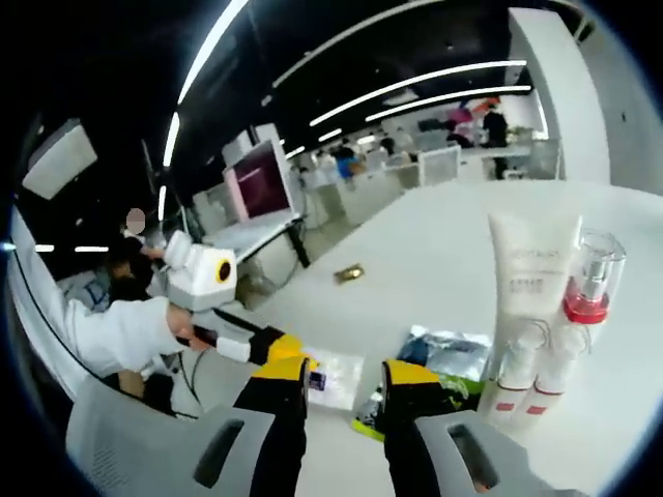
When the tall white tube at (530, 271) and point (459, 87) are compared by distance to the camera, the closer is the tall white tube at (530, 271).
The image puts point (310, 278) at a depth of 0.53 metres.
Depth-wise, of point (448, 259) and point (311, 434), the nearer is point (311, 434).
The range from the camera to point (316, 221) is 3.62 metres.
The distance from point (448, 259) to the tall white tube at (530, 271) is 0.32 metres.
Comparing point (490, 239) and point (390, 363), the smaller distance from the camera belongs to point (390, 363).
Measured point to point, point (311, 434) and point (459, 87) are 4.36 metres apart.
